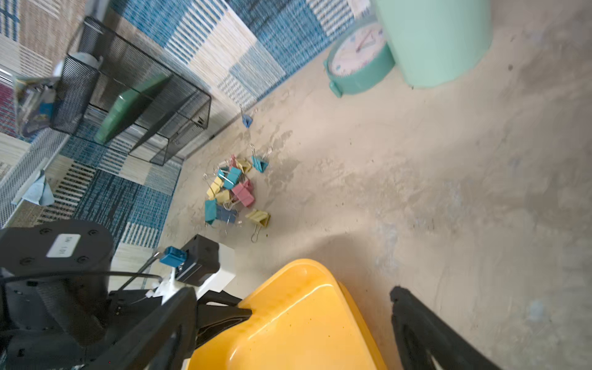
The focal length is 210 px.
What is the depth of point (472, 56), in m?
0.25
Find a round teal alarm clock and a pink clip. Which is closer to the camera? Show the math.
Round teal alarm clock: pixel (358, 63), depth ≈ 35.0 cm
Pink clip: pixel (239, 190), depth ≈ 46.8 cm
Compare the depths: 35.0 < 46.8
Closer to the camera: round teal alarm clock
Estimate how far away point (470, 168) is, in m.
0.22
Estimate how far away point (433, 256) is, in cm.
21.7
